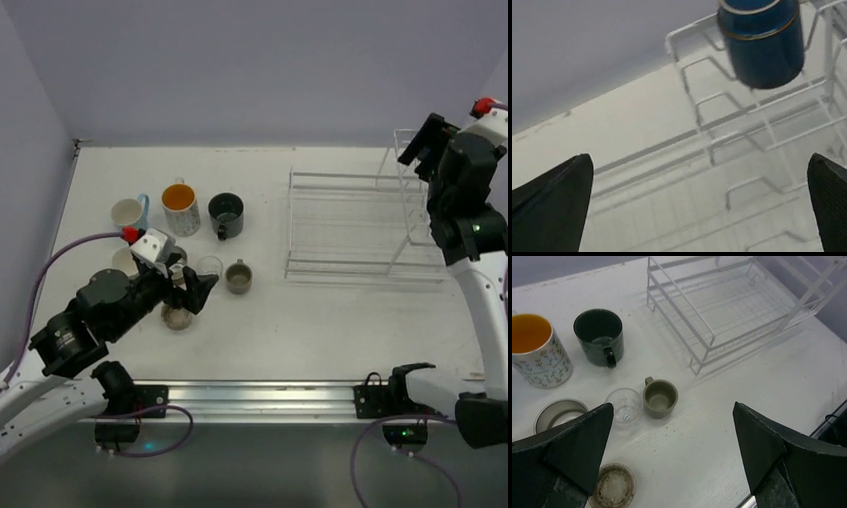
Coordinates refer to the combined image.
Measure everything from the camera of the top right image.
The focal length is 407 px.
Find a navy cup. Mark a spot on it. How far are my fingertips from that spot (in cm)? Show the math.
Where the fingertips would meet: pixel (696, 153), depth: about 14.9 cm
Navy cup: pixel (762, 29), depth: about 29.0 cm
Forward = object depth - fingertip depth = 29.0 - 14.9 = 14.1 cm
Right of the fingertips: about 4.5 cm
Down from the fingertips: about -7.1 cm
Straight-line distance = sqrt(forward^2 + right^2 + down^2) = sqrt(14.1^2 + 4.5^2 + (-7.1)^2) = 16.4 cm
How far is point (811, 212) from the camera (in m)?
0.503
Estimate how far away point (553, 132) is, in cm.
66.2
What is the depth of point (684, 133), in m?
0.602
